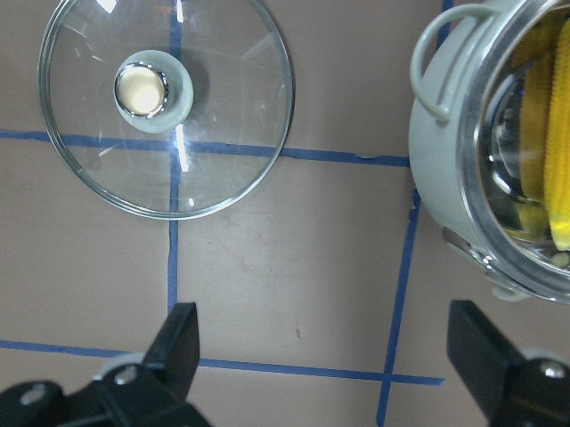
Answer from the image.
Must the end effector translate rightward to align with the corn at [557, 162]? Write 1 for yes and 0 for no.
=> 1
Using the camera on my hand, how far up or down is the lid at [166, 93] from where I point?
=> Up by 9.5 centimetres.
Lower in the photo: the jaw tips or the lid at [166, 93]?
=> The jaw tips.
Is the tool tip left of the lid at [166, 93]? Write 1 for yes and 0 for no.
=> 0
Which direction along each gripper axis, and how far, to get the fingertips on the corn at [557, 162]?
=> Right by 19.1 centimetres, then up by 4.2 centimetres, then forward by 18.2 centimetres.
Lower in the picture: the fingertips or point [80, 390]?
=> Point [80, 390].
